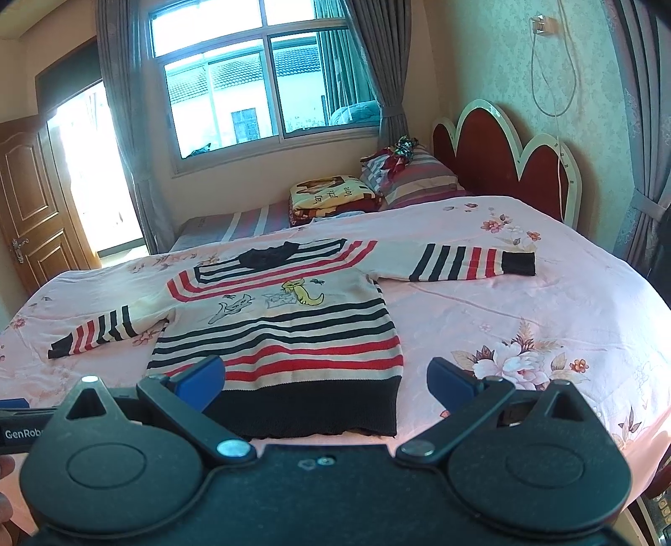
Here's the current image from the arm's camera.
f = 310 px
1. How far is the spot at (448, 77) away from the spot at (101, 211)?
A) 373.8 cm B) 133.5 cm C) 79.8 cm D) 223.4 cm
A
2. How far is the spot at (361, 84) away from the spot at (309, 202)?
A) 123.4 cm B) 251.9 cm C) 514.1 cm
A
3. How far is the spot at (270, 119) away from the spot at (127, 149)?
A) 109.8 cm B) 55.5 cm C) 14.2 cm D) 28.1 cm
A
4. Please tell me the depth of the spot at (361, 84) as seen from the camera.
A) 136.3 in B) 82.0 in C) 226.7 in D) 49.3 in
B
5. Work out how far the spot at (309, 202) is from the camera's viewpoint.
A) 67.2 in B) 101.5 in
A
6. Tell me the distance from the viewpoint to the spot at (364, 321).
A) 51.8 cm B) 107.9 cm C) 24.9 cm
A
